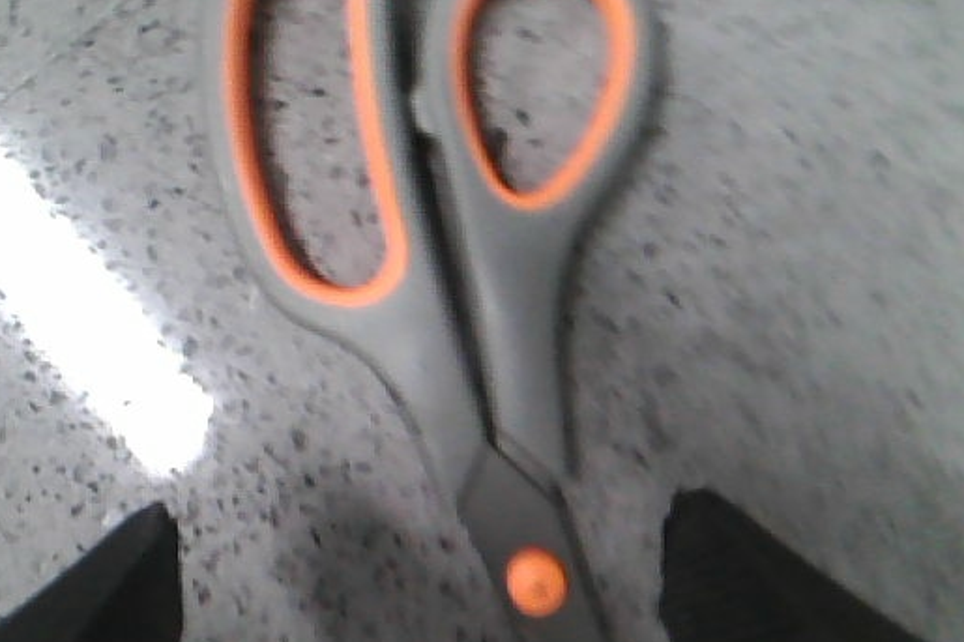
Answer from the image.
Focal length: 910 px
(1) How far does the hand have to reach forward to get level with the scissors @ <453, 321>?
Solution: roughly 4.6 centimeters
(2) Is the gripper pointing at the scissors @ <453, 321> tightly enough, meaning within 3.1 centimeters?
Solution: yes
